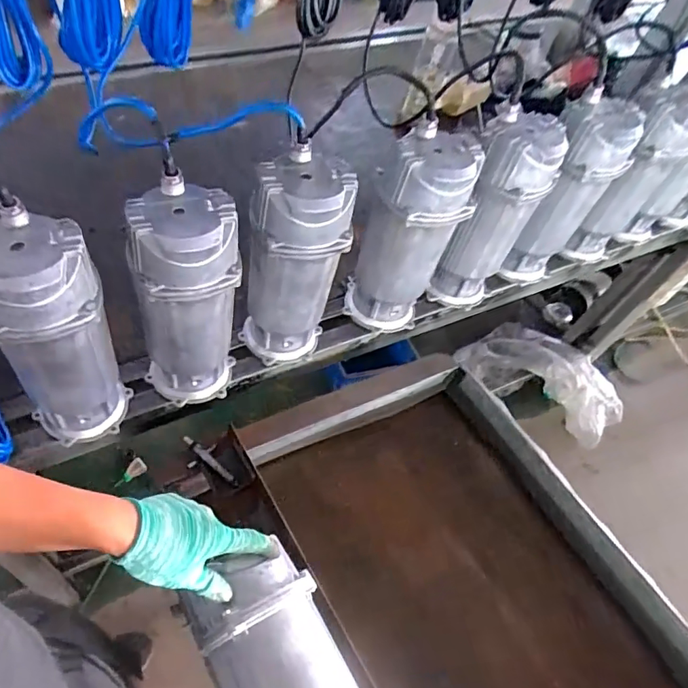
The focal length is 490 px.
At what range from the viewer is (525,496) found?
804 millimetres

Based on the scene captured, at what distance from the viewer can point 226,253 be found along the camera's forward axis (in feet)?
1.832

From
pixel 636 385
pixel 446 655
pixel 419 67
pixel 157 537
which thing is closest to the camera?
pixel 157 537

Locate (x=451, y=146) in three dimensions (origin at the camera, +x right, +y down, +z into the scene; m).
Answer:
(0.134, -0.262, 0.760)

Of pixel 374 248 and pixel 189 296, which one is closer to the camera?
pixel 189 296

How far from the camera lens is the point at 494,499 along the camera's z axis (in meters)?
0.810

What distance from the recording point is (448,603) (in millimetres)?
748

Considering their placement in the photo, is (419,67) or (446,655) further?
(419,67)

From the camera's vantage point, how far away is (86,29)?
0.707 metres

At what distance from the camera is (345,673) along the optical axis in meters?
0.469

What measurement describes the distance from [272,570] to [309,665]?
9.6cm

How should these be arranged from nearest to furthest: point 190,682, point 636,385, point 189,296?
point 189,296
point 190,682
point 636,385

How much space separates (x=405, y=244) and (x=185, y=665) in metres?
1.193

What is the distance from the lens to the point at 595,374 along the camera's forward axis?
6.046 feet

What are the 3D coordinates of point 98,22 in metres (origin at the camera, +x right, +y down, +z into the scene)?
(-0.344, -0.436, 0.689)

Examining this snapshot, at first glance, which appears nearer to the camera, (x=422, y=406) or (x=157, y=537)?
(x=157, y=537)

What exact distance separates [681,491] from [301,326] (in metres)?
1.813

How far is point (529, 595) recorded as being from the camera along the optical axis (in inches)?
29.85

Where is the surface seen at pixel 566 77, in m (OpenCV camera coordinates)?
(0.543, -0.670, 1.512)

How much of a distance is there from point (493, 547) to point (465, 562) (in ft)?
0.162

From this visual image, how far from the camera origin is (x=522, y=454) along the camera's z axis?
0.820 meters

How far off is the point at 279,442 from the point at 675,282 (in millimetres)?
1394

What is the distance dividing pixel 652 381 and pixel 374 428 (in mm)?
1721
